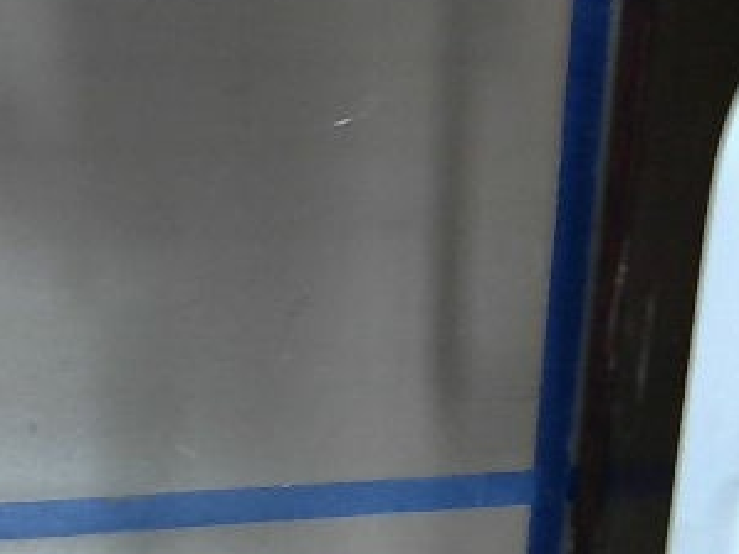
Query: Which is farther from the spot the photo was taken from, pixel [505, 532] or pixel [166, 13]?
Result: pixel [505, 532]
Query: Distance between pixel [520, 458] and pixel [166, 13] please
Measure in cm. Roughly is fine. Just the number.
Result: 15
Query: Please report the distance between the lens and pixel [384, 97]. Measure in cm. Roughly is fine. Just the number.
Result: 28
Query: If I drew a straight line from pixel [443, 421] to pixel [357, 542], how long would it be, in cm? Roughly is fine. Just the number.
Result: 4
Query: What's the depth to pixel [6, 530], in cm? Roughly is fine. Just the number.
Result: 29
Query: I need to know: is pixel [443, 421] over 13 centimeters from the camera?
Result: yes
Query: Taking depth into account, what's the distance between pixel [6, 530] and pixel [505, 532], in cm? Roughly is fine. Just the number.
Result: 13
Query: How far is pixel [520, 458] from me, looking through this camera, in cm? Roughly is fine. Just the number.
Result: 32
